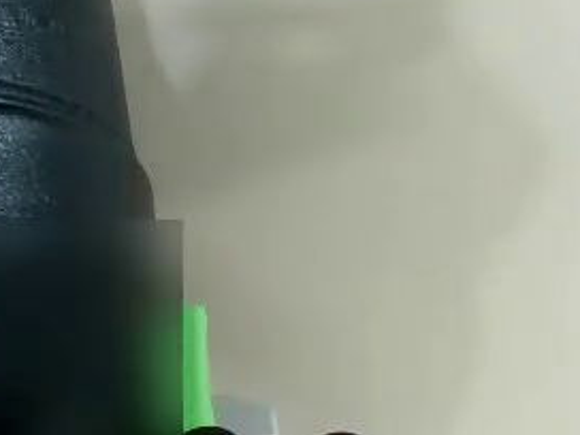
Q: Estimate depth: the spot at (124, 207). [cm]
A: 11.6 cm.
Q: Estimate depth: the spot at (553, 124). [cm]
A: 20.4 cm.
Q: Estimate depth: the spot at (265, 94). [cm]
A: 18.6 cm.
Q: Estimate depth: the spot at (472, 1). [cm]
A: 18.8 cm.
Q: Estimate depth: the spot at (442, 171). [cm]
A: 20.2 cm.
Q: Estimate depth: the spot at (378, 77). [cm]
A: 19.0 cm.
